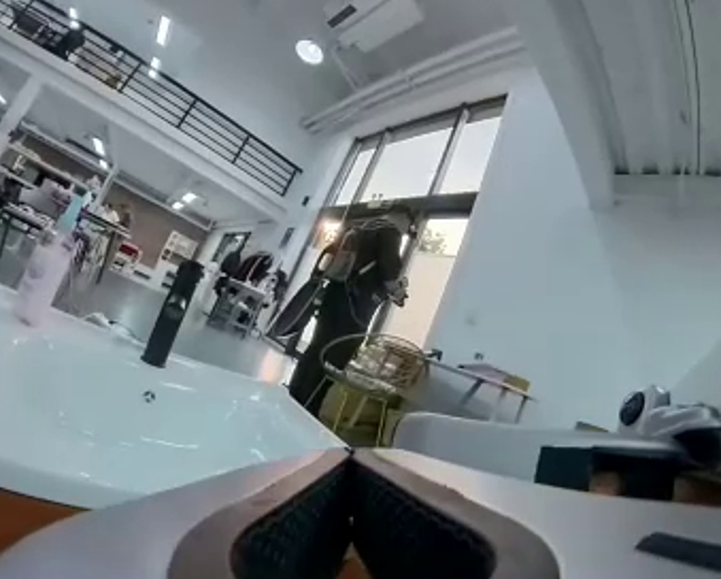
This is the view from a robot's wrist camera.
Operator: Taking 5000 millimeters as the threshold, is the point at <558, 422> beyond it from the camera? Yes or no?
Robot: No
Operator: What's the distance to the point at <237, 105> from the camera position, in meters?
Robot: 5.555 meters
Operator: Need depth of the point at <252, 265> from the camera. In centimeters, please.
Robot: 527.7 centimeters
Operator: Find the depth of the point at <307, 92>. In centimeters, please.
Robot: 604.8 centimeters
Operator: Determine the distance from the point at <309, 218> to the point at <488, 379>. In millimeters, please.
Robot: 4558 millimeters
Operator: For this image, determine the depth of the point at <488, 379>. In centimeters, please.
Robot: 177.5 centimeters
